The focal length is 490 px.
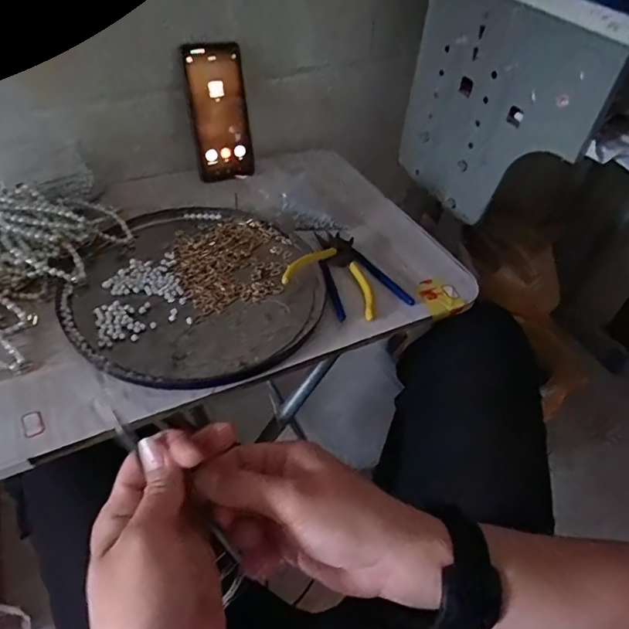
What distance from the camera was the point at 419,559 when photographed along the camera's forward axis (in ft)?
0.814

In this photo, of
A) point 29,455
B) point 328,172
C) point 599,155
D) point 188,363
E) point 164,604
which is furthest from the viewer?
point 328,172

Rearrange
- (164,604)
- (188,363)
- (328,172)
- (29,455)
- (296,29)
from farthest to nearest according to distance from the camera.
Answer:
(296,29), (328,172), (188,363), (29,455), (164,604)

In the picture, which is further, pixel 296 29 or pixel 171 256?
pixel 296 29

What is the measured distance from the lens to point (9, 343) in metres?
0.442

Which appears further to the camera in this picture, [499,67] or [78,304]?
[499,67]

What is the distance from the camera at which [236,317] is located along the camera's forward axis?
0.495 m

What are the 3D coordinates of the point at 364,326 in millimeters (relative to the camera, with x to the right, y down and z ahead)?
(51, 12, 499)

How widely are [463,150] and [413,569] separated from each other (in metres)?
0.588

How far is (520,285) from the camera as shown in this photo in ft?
3.154

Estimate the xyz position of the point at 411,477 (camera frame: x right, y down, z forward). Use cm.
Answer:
(13.4, 22.6, 68.0)

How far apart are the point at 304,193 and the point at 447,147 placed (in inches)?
9.53

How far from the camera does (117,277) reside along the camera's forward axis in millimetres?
517

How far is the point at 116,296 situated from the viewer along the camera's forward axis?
0.498 meters

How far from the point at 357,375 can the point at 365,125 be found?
1.578 feet

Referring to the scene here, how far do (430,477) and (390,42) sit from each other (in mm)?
621

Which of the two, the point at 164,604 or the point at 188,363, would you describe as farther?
the point at 188,363

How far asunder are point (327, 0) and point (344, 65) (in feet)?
0.302

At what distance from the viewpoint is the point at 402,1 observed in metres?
0.670

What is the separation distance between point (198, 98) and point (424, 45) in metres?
0.321

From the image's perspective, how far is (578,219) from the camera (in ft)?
3.713

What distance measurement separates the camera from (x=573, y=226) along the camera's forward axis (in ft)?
3.808

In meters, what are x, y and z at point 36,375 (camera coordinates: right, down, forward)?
(-0.240, 0.053, 0.425)
